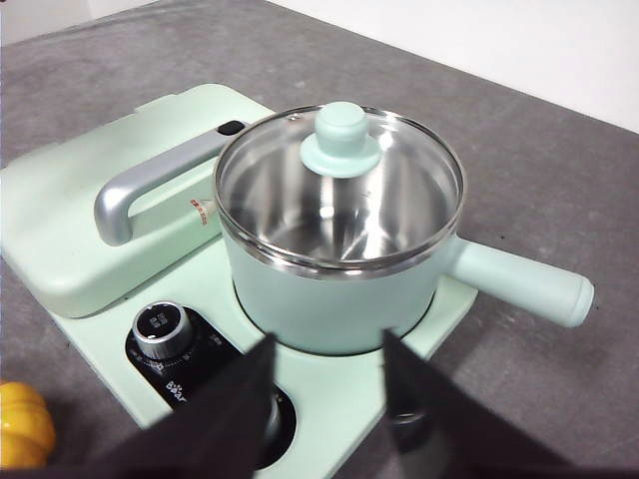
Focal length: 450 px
how much left or right till im lined up with the lid seen at column 322, row 169
I need it in mm. No need to be exact.
=> 3 mm left.
How big is the sideways gap from the hand to the yellow pumpkin seen at column 27, row 438, and which way (mm)? No need to be exact.
=> 180 mm left.
Robot, how far forward along the tool axis is the yellow pumpkin seen at column 27, row 438 from your fingertips (mm)? No need to be exact.
=> Roughly 103 mm.
How deep is the lid seen at column 322, row 169 relative to the fingertips, in the gripper's pointing direction (mm)? No need to be exact.
=> Roughly 155 mm.
